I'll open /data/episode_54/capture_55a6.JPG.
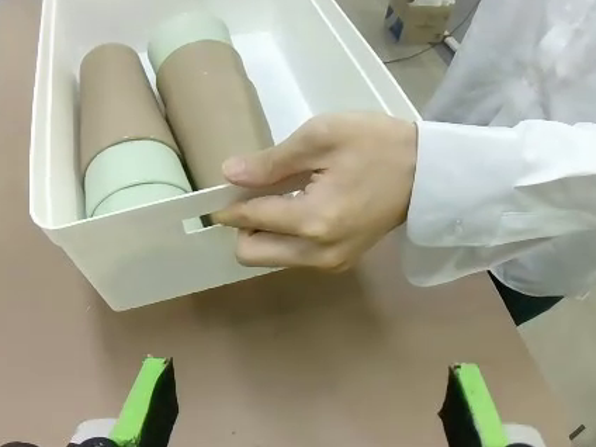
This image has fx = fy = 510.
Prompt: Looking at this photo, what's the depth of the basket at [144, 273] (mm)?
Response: 350 mm

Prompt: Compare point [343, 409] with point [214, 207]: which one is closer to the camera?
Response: point [214, 207]

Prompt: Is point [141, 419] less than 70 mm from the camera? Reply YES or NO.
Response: NO

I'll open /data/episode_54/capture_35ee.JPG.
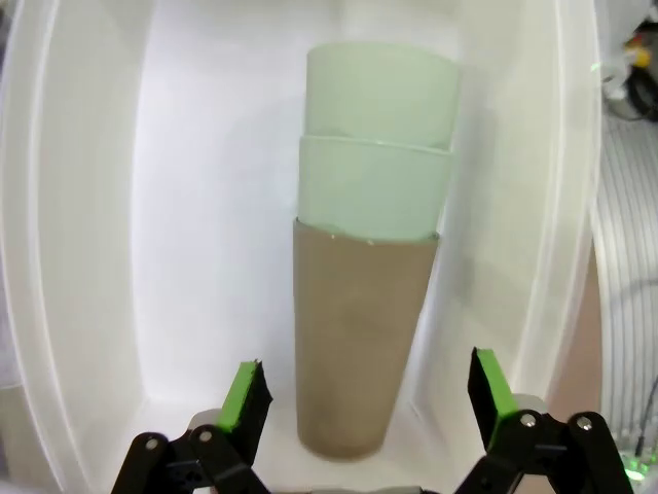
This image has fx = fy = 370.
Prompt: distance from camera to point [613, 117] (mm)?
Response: 569 mm

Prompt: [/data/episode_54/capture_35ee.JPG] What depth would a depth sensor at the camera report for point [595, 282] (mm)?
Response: 347 mm

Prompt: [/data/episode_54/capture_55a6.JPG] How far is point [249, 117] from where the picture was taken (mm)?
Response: 390 mm

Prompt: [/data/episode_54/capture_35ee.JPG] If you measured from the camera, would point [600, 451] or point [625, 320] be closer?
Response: point [600, 451]

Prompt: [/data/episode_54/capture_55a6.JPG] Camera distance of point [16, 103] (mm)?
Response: 646 mm

